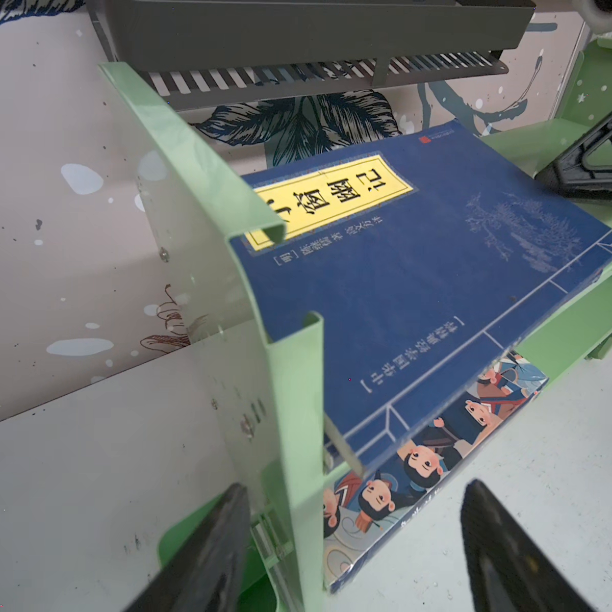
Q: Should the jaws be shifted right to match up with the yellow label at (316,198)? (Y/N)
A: N.
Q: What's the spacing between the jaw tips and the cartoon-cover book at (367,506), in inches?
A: 6 inches.
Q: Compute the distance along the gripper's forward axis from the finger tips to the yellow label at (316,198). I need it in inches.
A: 4 inches.
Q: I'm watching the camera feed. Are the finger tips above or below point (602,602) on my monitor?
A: In the photo, the finger tips are above point (602,602).
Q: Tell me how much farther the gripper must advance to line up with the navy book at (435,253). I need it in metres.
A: 0.08 metres.
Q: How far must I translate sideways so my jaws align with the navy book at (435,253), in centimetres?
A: 4 centimetres right.
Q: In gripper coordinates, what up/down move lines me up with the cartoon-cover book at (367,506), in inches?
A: 5 inches down.
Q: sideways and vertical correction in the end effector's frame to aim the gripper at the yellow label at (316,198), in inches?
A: 1 inch left, 2 inches up.
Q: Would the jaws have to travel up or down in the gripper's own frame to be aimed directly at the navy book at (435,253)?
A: Move up.
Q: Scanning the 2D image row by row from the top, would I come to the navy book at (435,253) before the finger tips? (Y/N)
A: Y.
